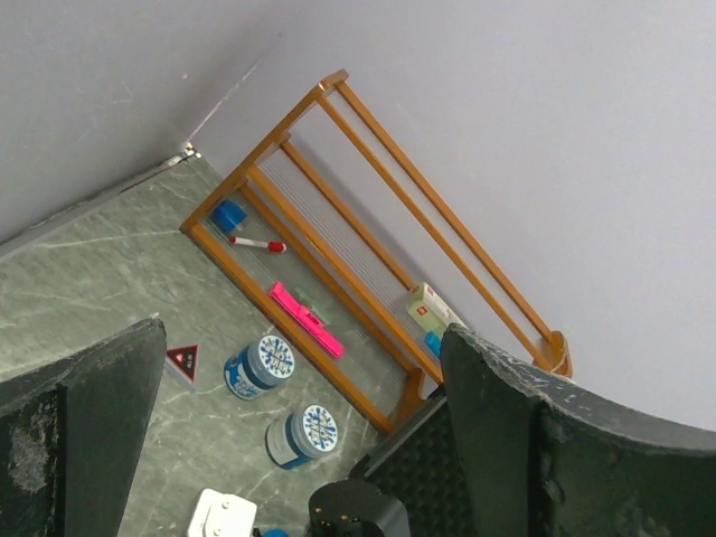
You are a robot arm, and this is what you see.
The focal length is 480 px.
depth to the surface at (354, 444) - 73.0 centimeters
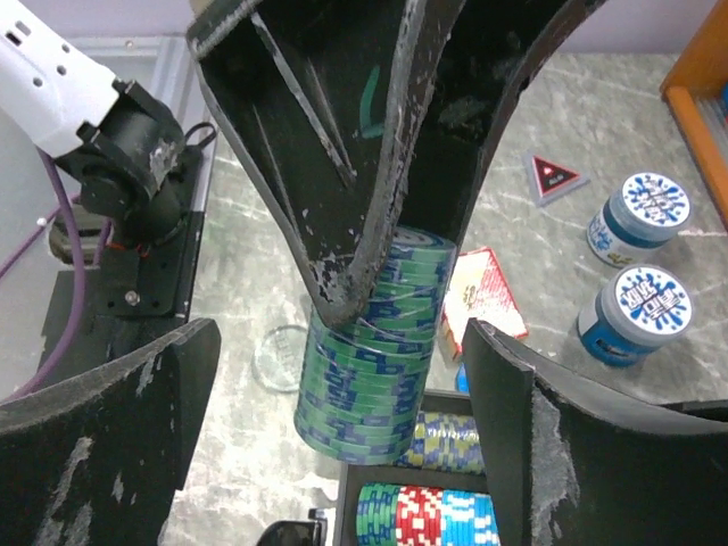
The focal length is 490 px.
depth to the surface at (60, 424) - 7.3 centimeters
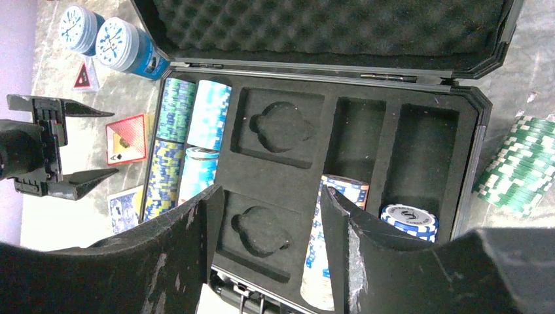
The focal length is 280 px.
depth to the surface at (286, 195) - 26.0 centimeters
